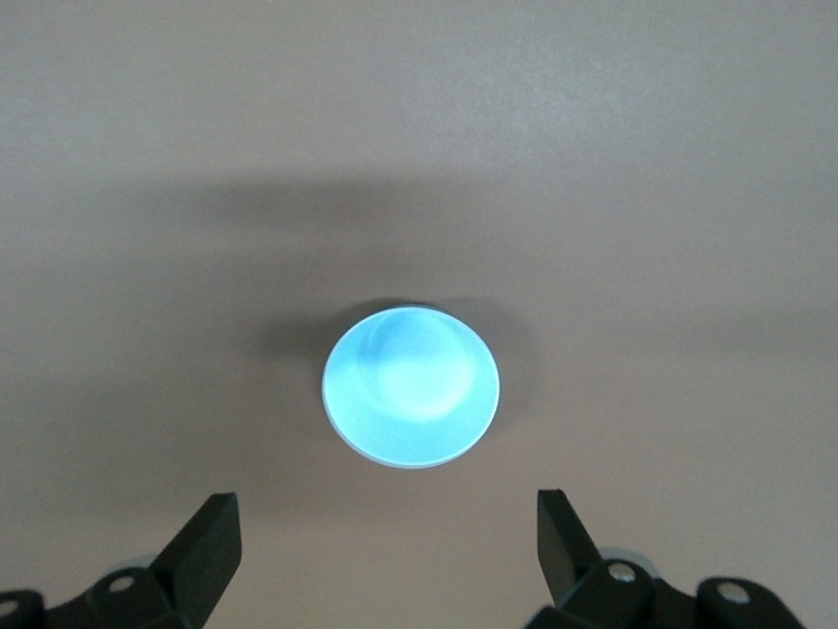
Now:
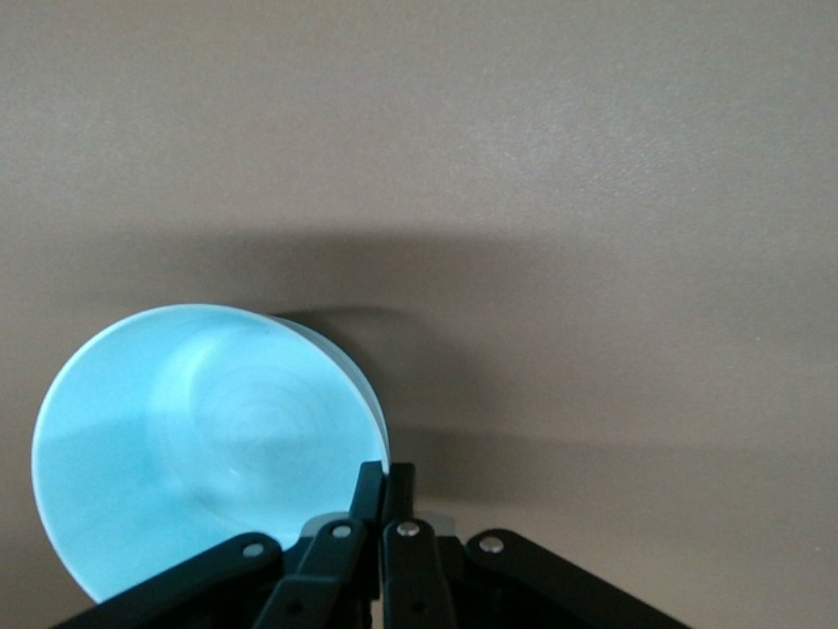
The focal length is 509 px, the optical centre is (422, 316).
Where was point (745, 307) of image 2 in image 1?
[646, 280]
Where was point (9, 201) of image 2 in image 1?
[272, 254]
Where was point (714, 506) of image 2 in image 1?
[636, 375]
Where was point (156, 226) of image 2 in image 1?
[352, 261]
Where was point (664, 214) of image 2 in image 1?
[606, 239]
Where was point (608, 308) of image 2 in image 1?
[581, 285]
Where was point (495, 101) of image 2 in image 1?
[523, 191]
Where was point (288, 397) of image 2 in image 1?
[424, 341]
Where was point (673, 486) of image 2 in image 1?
[617, 368]
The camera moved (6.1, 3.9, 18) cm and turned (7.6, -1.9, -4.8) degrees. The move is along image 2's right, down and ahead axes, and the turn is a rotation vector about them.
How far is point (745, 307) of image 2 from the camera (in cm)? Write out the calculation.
Match in image 1: (646, 280)
Lens distortion: small
Without the rotation = (646, 280) rotated by (-7.6, 1.9, 4.8) degrees = (666, 367)
Parallax in x = 666 - 745 = -79 px
Pixels from centre = 666 - 422 = 244 px
Depth = (focal length × move right - pixels from centre × move ahead) / parallax = (509 × 6.1 - 244 × 18) / (-79) = (3104.9 - 4392) / (-79) = -1287.1 / (-79) = 16.3 cm
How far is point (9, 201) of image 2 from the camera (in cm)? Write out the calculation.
Match in image 1: (272, 254)
Lens distortion: small
Without the rotation = (272, 254) rotated by (-7.6, 1.9, 4.8) degrees = (294, 311)
Parallax in x = 294 - 9 = 285 px
Pixels from centre = 294 - 422 = -128 px
Depth = (focal length × move right - pixels from centre × move ahead) / parallax = (509 × 6.1 - (-128) × 18) / 285 = (3104.9 - (-2304)) / 285 = 5408.9 / 285 = 19.0 cm
